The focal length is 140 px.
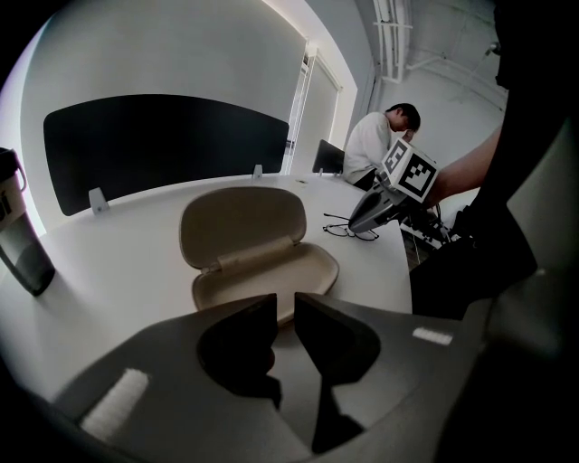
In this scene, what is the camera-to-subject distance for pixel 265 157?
54.8 centimetres

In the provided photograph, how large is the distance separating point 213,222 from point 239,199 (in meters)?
0.03

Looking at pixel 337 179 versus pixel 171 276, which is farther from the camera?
pixel 337 179

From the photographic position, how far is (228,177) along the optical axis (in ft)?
1.61

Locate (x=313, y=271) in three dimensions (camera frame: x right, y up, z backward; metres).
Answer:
(0.033, -0.055, -0.174)

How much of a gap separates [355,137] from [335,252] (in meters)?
1.18

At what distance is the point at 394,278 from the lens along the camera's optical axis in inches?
8.06

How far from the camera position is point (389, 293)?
0.572ft

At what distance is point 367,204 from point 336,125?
1707mm

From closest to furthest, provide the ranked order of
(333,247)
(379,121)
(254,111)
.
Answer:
(333,247)
(254,111)
(379,121)

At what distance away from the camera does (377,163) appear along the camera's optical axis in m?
0.85

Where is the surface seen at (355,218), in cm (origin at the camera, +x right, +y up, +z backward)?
(14.6, 2.6, -28.2)

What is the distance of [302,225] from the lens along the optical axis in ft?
0.65

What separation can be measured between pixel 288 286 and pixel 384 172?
0.843ft

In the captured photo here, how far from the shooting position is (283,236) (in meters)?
0.18

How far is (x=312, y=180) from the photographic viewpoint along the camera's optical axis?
2.527 ft

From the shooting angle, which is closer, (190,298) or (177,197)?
(190,298)
